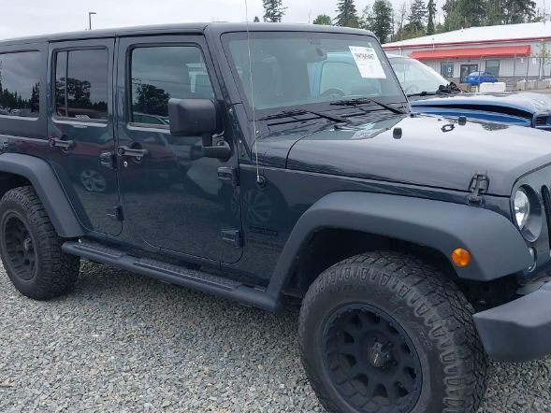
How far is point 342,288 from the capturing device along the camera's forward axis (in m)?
2.81

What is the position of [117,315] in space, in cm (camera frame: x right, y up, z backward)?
(-116, -80, -462)

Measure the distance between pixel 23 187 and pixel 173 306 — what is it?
1476 millimetres

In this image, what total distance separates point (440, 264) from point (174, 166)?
1.65 m

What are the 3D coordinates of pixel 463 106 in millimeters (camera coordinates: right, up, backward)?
(2008, 1064, -6619)

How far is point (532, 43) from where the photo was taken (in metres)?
48.7

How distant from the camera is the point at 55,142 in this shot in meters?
4.51

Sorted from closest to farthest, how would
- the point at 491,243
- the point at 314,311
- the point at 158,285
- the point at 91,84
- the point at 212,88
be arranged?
1. the point at 491,243
2. the point at 314,311
3. the point at 212,88
4. the point at 91,84
5. the point at 158,285

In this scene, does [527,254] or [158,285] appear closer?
[527,254]

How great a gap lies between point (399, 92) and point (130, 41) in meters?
1.81

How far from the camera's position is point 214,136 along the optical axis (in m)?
3.40

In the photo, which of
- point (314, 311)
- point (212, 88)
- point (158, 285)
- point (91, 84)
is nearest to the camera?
point (314, 311)

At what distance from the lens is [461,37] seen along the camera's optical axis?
5211cm

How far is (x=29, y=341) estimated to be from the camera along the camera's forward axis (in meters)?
4.26

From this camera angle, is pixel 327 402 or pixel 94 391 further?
pixel 94 391

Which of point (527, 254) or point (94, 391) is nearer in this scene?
point (527, 254)

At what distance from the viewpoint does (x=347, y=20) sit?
6299cm

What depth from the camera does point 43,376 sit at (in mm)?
3769

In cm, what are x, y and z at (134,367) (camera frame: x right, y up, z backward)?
(-85, -98, -382)

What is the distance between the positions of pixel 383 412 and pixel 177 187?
1.73m

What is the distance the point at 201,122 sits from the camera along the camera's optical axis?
3.19 m

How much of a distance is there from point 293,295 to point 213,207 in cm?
67

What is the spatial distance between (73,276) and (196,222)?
5.66 feet
